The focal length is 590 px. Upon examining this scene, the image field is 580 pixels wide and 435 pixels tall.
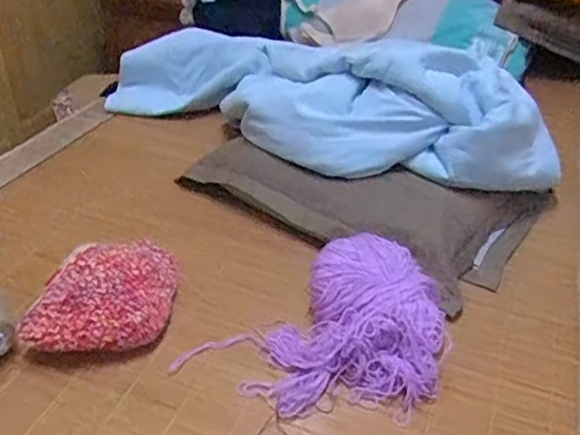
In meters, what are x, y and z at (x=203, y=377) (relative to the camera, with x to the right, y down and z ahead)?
(-0.095, 0.176, 0.649)

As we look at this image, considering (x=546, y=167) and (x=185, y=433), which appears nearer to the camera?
(x=185, y=433)

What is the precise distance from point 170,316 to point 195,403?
113 mm

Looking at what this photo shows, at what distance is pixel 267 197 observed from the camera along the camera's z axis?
0.851 m

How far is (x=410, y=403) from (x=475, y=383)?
3.58 inches

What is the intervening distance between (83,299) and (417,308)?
36.3 centimetres

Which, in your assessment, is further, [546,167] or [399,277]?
[546,167]

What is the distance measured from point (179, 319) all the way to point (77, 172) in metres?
0.389

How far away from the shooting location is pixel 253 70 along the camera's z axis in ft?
3.754

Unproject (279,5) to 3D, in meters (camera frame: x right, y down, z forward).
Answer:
(-0.026, -0.515, 1.433)

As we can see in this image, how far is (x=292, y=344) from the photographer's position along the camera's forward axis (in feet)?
2.176

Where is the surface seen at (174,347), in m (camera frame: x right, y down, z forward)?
(-0.134, 0.150, 0.681)

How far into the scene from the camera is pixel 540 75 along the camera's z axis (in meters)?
1.403

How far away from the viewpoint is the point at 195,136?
41.56 inches

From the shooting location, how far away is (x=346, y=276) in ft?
2.240

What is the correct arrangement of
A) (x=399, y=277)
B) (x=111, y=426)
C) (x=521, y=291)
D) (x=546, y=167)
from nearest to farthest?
(x=111, y=426)
(x=399, y=277)
(x=521, y=291)
(x=546, y=167)

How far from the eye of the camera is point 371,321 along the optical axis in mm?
634

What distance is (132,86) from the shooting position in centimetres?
120.0

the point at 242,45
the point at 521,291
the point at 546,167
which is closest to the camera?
the point at 521,291

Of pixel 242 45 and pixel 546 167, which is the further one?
pixel 242 45

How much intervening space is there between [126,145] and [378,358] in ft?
1.991

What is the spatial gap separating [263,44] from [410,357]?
77.8cm

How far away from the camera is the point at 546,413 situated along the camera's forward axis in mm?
634
